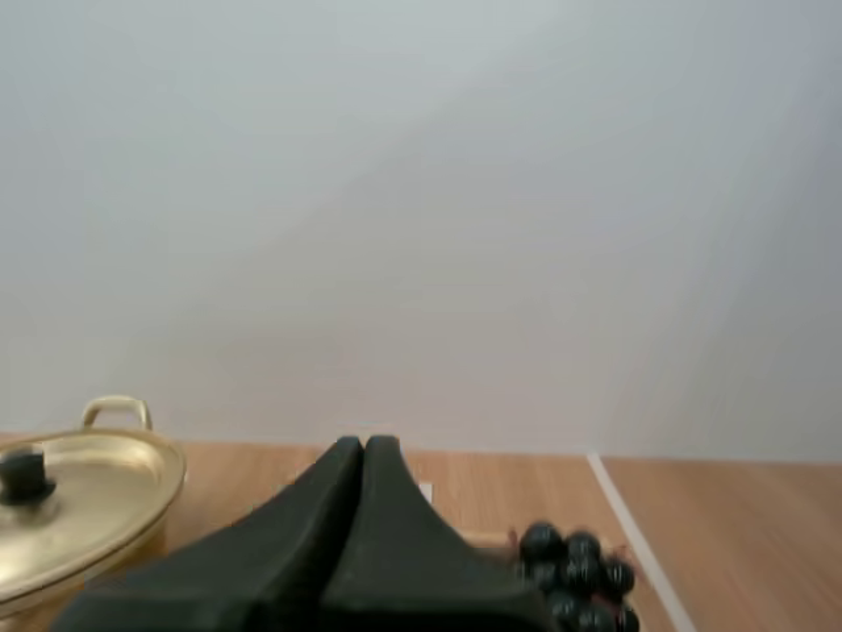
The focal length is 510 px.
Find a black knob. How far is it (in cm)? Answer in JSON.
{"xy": [28, 486], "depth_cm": 29.6}
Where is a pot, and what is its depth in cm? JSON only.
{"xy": [88, 493], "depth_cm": 31.0}
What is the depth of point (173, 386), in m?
0.506
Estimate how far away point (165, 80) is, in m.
0.422
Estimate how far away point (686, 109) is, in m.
0.421
